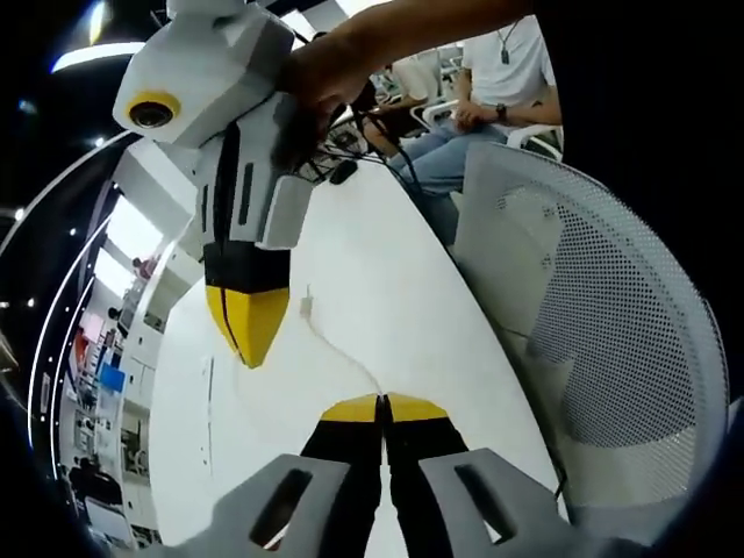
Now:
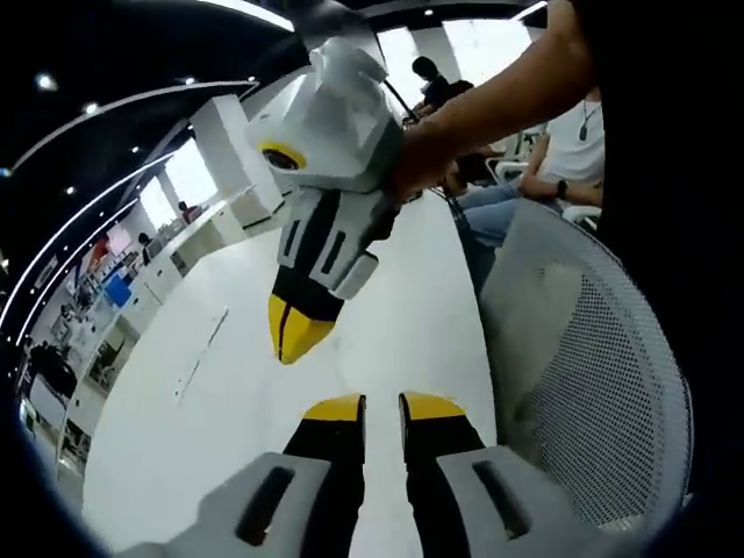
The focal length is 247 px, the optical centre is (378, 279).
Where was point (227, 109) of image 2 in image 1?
[143, 154]
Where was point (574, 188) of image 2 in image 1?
[514, 110]
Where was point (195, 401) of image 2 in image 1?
[223, 461]
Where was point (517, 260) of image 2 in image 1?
[484, 207]
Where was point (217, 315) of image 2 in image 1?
[206, 367]
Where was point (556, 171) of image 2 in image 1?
[489, 100]
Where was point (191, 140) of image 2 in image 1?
[120, 197]
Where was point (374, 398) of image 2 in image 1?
hidden
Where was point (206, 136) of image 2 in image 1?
[133, 188]
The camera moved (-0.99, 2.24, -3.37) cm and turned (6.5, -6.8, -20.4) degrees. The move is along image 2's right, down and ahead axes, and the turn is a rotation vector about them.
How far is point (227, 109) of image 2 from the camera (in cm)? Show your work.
Same point in image 1: (143, 154)
Lens distortion: too large to triangulate
Depth: about 294.3 cm
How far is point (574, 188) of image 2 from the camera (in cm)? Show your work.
Same point in image 1: (514, 110)
Lens distortion: too large to triangulate
Depth: about 61.5 cm
